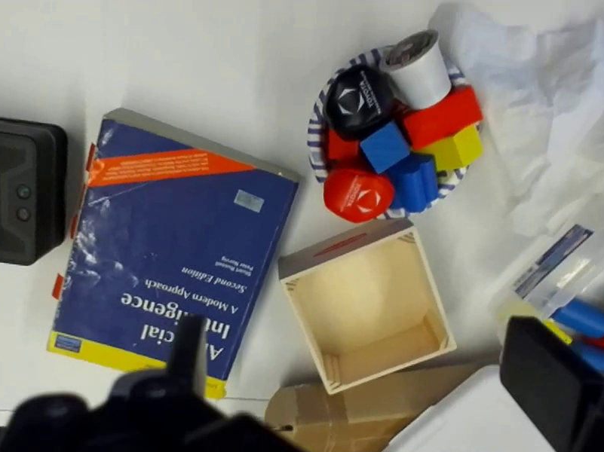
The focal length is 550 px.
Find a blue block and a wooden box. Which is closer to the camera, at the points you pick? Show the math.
Blue block: pixel (384, 148), depth ≈ 44.9 cm
Wooden box: pixel (357, 279), depth ≈ 57.5 cm
Compare the depths: 44.9 < 57.5
Closer: blue block
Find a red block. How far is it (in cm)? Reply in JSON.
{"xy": [430, 123], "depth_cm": 46.7}
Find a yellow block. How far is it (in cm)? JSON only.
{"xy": [458, 149], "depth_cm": 46.9}
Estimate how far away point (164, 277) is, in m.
0.529
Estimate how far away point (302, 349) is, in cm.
59.8
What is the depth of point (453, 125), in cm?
46.6
